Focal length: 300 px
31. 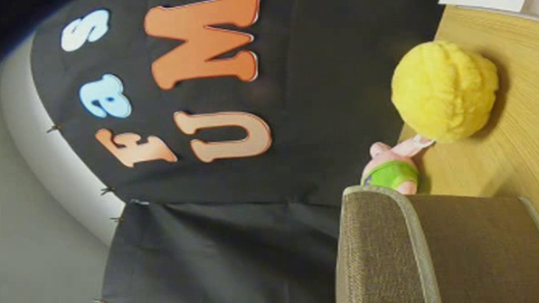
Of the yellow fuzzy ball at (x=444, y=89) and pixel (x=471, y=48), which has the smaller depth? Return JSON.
{"estimate": "yellow fuzzy ball at (x=444, y=89)"}
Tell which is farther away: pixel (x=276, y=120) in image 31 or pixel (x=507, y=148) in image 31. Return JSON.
{"estimate": "pixel (x=276, y=120) in image 31"}
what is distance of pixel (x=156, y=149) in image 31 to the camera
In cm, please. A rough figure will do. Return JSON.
{"estimate_cm": 104}
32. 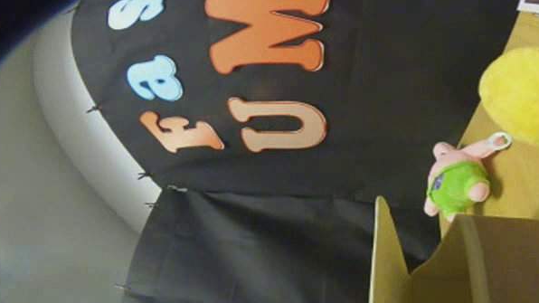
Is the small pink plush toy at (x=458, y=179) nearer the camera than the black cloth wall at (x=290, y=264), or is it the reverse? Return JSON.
{"estimate": "small pink plush toy"}
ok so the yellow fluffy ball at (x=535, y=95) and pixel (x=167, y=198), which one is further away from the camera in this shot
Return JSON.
{"estimate": "pixel (x=167, y=198)"}
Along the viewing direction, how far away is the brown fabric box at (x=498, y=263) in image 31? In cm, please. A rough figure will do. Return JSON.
{"estimate_cm": 13}
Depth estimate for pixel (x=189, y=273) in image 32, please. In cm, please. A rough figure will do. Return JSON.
{"estimate_cm": 108}
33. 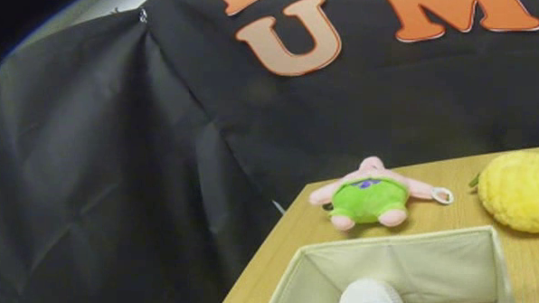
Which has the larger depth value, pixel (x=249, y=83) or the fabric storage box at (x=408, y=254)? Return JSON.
{"estimate": "pixel (x=249, y=83)"}
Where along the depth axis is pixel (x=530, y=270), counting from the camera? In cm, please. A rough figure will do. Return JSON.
{"estimate_cm": 22}
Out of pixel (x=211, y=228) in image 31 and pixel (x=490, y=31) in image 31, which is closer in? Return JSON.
{"estimate": "pixel (x=490, y=31) in image 31"}
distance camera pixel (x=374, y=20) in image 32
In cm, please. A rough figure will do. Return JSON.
{"estimate_cm": 63}
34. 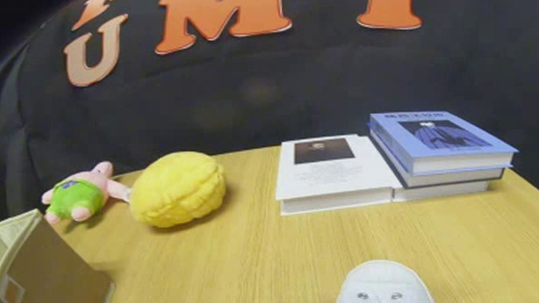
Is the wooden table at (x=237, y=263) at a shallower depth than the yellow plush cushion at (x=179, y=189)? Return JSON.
{"estimate": true}
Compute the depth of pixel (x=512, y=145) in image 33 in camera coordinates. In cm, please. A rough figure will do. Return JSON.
{"estimate_cm": 59}
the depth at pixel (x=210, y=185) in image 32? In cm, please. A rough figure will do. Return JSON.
{"estimate_cm": 132}
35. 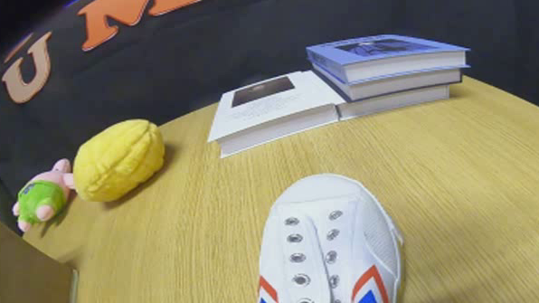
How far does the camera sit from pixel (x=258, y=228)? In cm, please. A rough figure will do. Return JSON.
{"estimate_cm": 25}
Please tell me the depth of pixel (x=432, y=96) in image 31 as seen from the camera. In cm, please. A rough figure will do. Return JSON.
{"estimate_cm": 28}
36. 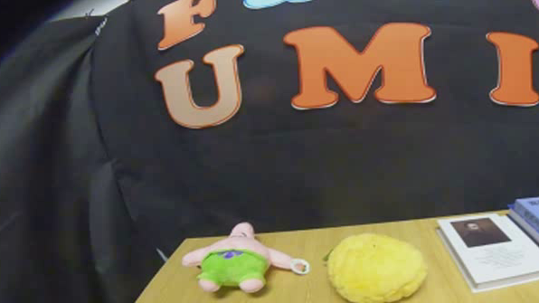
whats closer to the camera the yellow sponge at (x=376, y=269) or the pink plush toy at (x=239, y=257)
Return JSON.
{"estimate": "yellow sponge"}
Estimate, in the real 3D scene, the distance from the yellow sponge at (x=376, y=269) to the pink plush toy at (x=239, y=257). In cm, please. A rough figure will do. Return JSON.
{"estimate_cm": 27}
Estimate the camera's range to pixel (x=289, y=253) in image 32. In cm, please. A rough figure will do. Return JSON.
{"estimate_cm": 110}
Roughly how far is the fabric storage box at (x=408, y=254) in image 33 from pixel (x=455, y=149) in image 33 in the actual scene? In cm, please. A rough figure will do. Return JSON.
{"estimate_cm": 60}
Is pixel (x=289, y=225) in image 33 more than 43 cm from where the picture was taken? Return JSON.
{"estimate": true}
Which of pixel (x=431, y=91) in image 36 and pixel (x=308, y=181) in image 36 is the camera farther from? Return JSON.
{"estimate": "pixel (x=308, y=181) in image 36"}
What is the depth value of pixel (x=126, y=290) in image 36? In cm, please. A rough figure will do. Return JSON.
{"estimate_cm": 96}
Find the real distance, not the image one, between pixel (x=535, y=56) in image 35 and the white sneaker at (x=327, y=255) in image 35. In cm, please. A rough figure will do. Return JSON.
{"estimate_cm": 93}
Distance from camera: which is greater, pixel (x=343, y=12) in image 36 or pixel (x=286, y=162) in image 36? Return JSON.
{"estimate": "pixel (x=286, y=162) in image 36"}
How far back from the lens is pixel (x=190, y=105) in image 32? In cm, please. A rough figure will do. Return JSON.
{"estimate_cm": 99}
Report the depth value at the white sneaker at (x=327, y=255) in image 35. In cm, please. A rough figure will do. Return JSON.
{"estimate_cm": 15}
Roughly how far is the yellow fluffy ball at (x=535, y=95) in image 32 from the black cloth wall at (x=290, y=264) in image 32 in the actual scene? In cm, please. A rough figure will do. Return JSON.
{"estimate_cm": 105}
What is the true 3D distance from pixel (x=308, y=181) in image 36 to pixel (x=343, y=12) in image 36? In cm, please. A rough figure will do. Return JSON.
{"estimate_cm": 55}
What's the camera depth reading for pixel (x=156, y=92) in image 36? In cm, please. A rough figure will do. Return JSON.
{"estimate_cm": 90}
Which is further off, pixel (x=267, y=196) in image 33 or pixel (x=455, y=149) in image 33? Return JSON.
{"estimate": "pixel (x=267, y=196) in image 33"}
